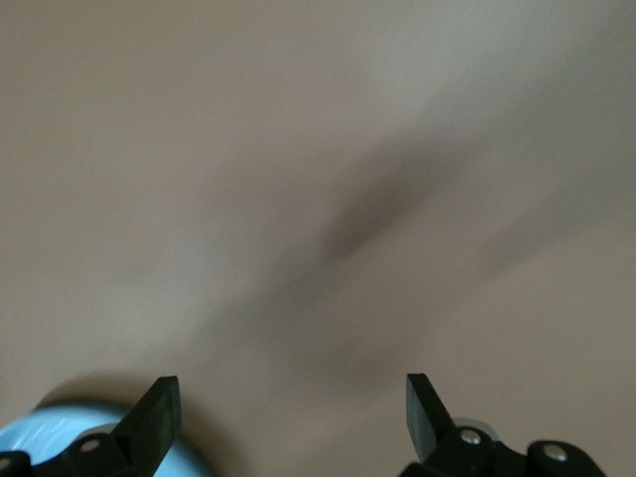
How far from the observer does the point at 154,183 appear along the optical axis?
224 millimetres

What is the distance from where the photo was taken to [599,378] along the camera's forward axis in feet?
0.702

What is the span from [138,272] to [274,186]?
0.106m

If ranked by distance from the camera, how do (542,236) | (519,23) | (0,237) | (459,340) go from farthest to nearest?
1. (0,237)
2. (459,340)
3. (542,236)
4. (519,23)

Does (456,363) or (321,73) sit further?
(456,363)

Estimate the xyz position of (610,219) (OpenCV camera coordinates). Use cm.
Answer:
(14.5, -1.1, 19.1)

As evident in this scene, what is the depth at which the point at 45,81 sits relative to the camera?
217mm

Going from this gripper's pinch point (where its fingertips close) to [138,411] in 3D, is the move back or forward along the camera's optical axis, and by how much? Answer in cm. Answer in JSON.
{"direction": "back", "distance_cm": 4.4}

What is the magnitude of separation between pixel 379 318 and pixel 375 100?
12.0 centimetres

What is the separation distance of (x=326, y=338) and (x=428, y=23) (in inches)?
6.97

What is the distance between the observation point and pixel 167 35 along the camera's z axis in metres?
0.200

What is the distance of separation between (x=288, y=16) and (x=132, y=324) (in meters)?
0.208

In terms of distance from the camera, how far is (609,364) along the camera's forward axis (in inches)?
8.31

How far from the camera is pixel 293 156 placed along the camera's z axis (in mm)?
207

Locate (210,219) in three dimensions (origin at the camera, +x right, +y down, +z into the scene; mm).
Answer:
(-64, -12, 224)

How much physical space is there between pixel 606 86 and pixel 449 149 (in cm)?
7.4

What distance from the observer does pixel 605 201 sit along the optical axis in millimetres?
189

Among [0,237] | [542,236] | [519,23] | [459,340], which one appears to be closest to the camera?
[519,23]

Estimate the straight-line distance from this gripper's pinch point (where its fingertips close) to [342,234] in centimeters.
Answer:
8.2

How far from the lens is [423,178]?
0.654ft

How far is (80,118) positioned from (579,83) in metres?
0.262

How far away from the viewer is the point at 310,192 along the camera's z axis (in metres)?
0.211

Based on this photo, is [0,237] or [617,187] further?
[0,237]

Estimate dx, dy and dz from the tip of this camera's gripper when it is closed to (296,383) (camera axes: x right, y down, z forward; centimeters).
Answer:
(-0.4, 3.1, 8.1)

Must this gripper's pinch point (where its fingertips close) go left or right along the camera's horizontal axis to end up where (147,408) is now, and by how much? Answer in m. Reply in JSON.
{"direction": "left", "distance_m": 0.045}

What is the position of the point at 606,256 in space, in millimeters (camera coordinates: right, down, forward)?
(147, 9, 196)

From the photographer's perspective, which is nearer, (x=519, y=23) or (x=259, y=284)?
(x=519, y=23)
